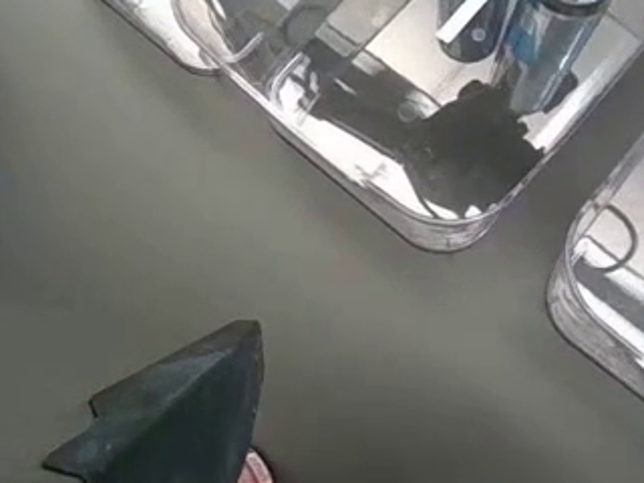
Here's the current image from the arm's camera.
Q1. Which one's further back, the spot at pixel [578, 421] or the spot at pixel [29, 276]?
A1. spot at pixel [29, 276]

Q2. The spot at pixel [560, 172] is how far from the camera (inches)? Just the number.
A2. 13.6

Q3. Could you work out the distance between the spot at pixel [427, 335] and the spot at pixel [29, 276] (inches)? Just the number.
A3. 8.6

Q4. In this photo, does the spot at pixel [427, 335] lie less than 5 in from the point the shot was taken from?
A4. No.

Q5. If I'm looking through this camera, how far away is the spot at pixel [75, 341] (inches)? Just the number.
A5. 14.4

Q6. please estimate depth for the spot at pixel [616, 15]
In inches, please. Just the number.
A6. 14.2

Q7. What is the distance between the camera and the spot at pixel [174, 320] (inches)? Just the number.
A7. 14.2

